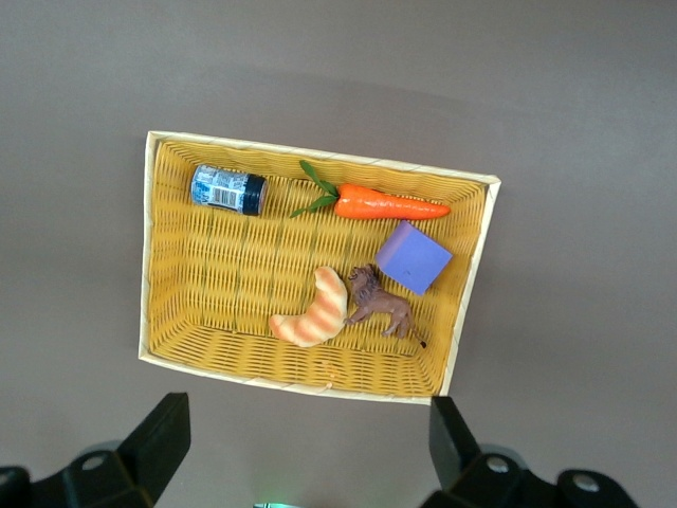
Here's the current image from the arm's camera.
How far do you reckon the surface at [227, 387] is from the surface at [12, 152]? 40.9 centimeters
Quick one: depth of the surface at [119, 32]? 47.3 centimeters
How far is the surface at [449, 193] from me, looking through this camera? 48.8 centimeters
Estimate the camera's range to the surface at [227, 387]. 57.9 centimeters
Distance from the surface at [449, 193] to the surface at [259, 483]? 50.7 centimeters
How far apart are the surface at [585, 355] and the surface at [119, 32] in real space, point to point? 72.6 centimeters
